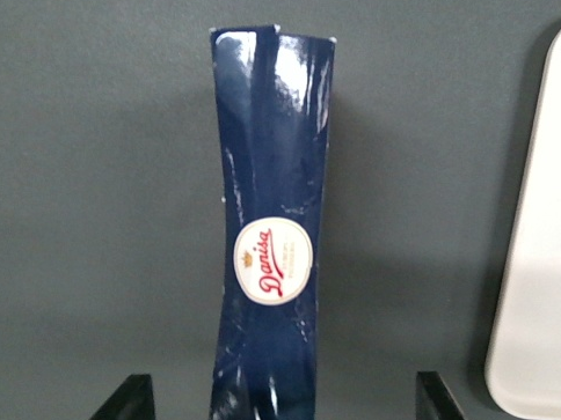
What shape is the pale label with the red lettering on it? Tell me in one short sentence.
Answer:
The label is round.
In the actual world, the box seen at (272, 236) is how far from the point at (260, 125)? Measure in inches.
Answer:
1.4 inches
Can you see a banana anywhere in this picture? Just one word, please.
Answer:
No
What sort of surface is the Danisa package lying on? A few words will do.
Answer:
A plain dark grey surface
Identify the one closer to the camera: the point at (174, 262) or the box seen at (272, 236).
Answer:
the box seen at (272, 236)
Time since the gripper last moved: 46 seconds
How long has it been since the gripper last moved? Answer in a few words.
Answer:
46 seconds
